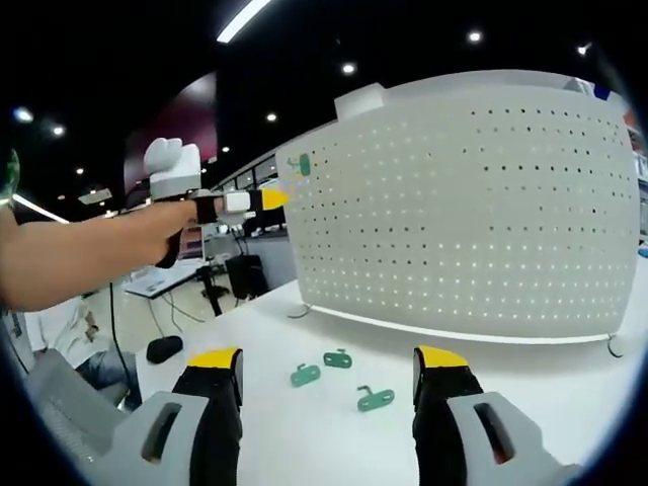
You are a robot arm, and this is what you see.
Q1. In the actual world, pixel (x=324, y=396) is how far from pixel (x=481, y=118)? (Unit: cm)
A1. 41.3 cm

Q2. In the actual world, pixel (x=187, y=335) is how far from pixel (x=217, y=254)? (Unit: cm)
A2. 467.2 cm

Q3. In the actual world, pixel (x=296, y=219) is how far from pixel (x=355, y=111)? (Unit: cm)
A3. 265.5 cm

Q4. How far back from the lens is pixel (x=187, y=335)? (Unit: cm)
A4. 40.3 cm

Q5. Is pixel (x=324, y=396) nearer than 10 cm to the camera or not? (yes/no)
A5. no

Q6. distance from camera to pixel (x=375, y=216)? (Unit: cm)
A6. 32.8 cm

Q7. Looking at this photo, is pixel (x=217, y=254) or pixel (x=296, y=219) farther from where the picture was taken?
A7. pixel (x=217, y=254)

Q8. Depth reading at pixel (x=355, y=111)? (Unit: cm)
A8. 238.2 cm

